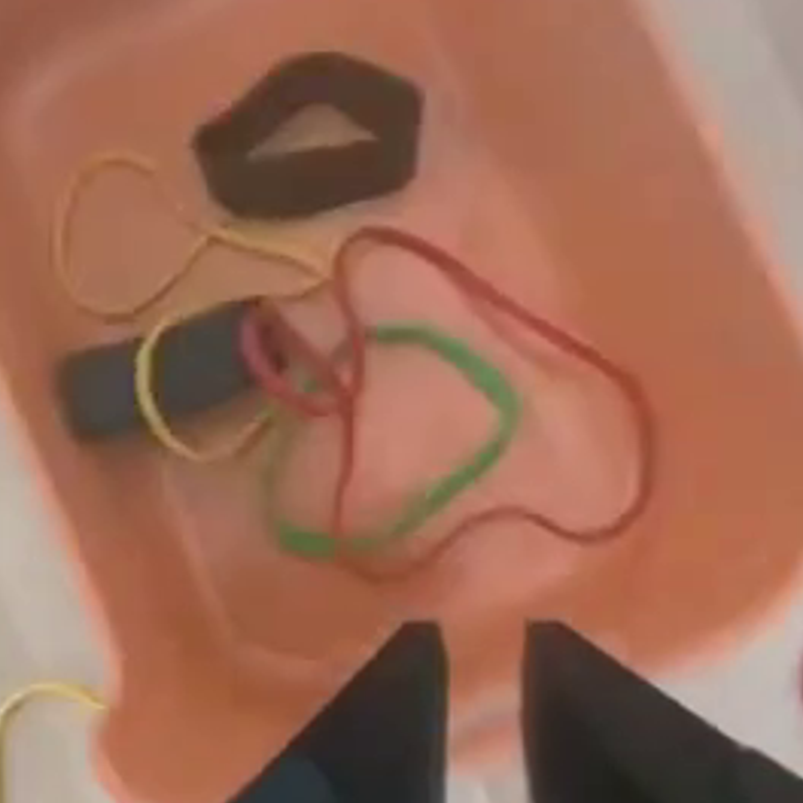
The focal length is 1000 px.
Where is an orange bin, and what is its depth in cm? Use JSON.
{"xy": [22, 74], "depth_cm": 24.6}
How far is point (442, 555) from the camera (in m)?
0.245
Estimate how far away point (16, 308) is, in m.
0.220
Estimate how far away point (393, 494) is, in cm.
24.6
